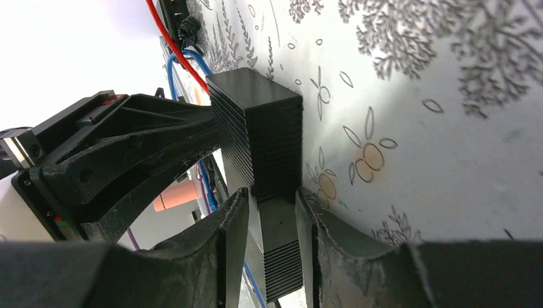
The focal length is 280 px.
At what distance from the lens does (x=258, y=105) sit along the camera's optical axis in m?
0.120

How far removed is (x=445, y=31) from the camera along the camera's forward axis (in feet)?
0.197

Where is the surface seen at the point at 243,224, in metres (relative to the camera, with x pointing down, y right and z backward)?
(0.029, -0.013, -0.118)

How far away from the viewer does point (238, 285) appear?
0.342 feet

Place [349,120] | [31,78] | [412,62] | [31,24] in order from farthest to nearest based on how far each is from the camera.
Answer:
[31,78], [31,24], [349,120], [412,62]

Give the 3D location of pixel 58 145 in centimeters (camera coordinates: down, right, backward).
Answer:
(-0.7, -12.1, -15.4)

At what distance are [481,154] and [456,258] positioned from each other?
0.039 metres

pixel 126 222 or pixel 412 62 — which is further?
pixel 126 222

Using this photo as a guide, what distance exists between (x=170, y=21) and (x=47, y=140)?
18.6 cm

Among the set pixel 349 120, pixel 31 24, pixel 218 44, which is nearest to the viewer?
pixel 349 120

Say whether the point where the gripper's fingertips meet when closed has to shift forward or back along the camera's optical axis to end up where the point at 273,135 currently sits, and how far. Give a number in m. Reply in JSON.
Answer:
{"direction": "back", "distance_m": 0.022}

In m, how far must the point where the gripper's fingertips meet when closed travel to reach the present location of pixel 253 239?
0.039

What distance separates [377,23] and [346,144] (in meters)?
0.042

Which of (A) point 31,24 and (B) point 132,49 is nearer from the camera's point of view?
(A) point 31,24

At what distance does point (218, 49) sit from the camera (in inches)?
8.81

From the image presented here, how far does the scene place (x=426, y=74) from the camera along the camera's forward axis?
67 millimetres

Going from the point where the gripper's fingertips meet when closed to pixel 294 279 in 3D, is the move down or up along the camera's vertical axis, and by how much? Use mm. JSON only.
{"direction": "down", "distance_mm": 63}

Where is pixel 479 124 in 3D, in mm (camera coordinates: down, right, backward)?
(-7, 44, -59)

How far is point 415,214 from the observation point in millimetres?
83

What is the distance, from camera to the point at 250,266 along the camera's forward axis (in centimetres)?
19.5

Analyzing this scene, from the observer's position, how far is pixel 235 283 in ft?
0.325

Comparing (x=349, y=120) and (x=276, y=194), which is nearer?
(x=349, y=120)

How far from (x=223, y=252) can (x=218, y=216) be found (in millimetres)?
24

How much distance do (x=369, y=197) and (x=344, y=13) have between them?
63mm

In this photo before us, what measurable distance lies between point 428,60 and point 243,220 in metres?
0.088

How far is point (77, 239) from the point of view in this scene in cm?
14.8

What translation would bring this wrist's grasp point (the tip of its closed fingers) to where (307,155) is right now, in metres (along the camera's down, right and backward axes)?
(-0.019, 0.017, 0.015)
